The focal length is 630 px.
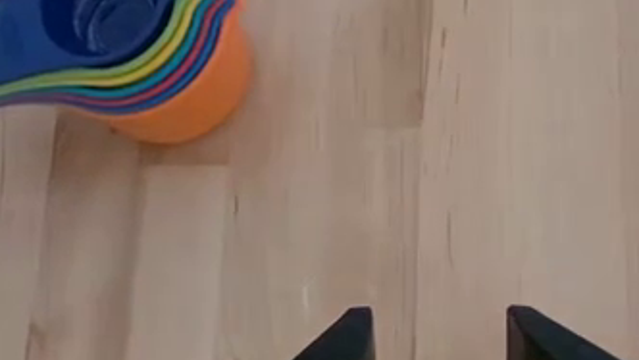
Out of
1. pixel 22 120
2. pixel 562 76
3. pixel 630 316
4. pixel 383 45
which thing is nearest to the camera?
pixel 630 316

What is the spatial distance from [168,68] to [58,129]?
0.344ft

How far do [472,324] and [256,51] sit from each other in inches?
6.72

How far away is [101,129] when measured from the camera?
32.8 cm

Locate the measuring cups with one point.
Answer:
[85,37]

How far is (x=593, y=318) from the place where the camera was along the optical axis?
0.260m

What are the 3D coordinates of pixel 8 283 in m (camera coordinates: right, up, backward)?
(-0.150, -0.051, -0.316)

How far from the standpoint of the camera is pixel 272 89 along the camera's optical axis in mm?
316

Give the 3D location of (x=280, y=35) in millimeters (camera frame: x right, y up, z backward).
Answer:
(-19, 72, -323)

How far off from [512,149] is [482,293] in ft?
0.227

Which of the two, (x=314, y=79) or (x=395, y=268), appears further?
(x=314, y=79)

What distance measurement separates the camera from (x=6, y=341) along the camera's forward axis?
309 mm

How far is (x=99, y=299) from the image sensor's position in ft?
1.002

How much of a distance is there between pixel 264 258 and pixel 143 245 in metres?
0.060

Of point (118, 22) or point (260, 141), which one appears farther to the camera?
point (260, 141)

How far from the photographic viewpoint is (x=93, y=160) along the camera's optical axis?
0.325 metres

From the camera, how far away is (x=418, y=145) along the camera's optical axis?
0.295 metres

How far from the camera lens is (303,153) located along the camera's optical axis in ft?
1.000
